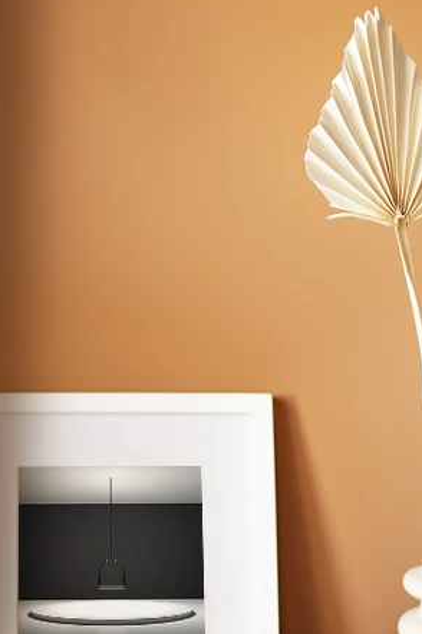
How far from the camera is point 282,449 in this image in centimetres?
114

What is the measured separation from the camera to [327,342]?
1133 millimetres

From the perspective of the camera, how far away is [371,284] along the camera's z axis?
1.13 metres

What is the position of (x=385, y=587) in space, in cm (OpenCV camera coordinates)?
(17, 26, 115)

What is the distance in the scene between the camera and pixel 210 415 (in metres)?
1.13

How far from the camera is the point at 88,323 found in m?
1.14

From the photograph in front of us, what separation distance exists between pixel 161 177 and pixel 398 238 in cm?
25

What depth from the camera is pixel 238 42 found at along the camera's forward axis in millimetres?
1111

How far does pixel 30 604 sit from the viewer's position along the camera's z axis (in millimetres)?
1142

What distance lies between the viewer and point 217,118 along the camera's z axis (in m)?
1.12

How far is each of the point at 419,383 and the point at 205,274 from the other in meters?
0.23

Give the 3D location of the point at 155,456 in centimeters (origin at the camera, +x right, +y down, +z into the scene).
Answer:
(-5, 13, 113)

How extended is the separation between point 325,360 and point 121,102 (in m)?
0.32

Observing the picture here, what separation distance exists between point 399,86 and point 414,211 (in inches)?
4.3

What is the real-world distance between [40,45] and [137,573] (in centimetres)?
51

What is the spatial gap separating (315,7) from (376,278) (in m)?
0.27

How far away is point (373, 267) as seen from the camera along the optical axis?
1.12 meters

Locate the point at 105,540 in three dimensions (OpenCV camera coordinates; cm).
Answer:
(-10, 21, 114)
